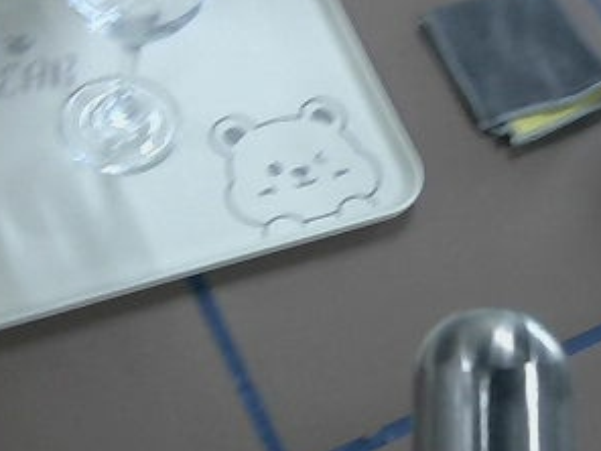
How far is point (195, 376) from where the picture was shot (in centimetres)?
52.6

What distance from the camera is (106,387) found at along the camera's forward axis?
20.25 inches

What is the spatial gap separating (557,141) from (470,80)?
0.257 ft

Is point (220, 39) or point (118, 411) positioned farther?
point (220, 39)

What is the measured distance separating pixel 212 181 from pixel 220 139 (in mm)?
33

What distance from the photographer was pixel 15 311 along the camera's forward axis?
52.2 cm

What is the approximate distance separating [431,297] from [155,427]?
18.1 centimetres

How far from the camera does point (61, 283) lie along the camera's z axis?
0.537m

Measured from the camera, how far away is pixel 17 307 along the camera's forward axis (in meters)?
0.524

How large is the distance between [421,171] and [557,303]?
12.5 cm

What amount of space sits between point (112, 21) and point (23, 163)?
0.127 meters

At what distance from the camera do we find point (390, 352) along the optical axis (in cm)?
55.6

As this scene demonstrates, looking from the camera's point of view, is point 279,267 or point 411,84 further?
point 411,84

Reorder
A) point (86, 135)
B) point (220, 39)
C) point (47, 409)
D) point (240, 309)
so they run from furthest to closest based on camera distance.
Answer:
point (220, 39) > point (86, 135) > point (240, 309) > point (47, 409)

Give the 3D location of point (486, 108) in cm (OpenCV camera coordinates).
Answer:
(13.1, -8.3, 65.7)

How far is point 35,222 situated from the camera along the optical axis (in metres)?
0.553

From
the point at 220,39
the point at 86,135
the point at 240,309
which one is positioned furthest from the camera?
the point at 220,39

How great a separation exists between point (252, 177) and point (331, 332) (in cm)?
11.2

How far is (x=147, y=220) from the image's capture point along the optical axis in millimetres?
568

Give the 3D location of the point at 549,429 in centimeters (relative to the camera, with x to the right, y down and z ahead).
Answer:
(3.2, 2.6, 11.9)

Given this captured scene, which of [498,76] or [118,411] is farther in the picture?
[498,76]

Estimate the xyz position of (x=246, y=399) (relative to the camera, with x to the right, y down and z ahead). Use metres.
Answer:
(-0.028, 0.094, 0.525)

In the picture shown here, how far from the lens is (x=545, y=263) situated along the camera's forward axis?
0.612 meters
